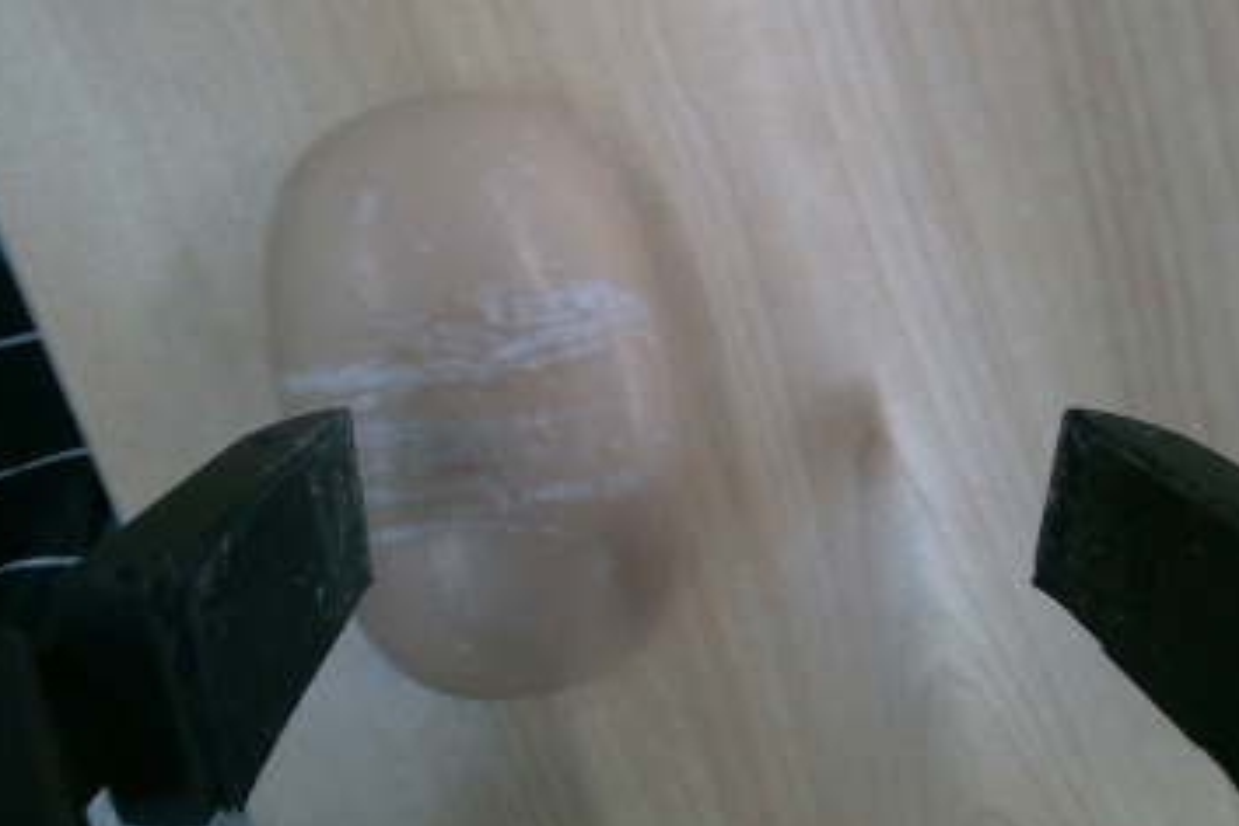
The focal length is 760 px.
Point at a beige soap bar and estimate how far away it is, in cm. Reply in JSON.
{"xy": [470, 397], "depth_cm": 11.4}
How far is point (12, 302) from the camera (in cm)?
15.9
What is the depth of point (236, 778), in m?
0.065
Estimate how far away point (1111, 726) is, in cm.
14.0
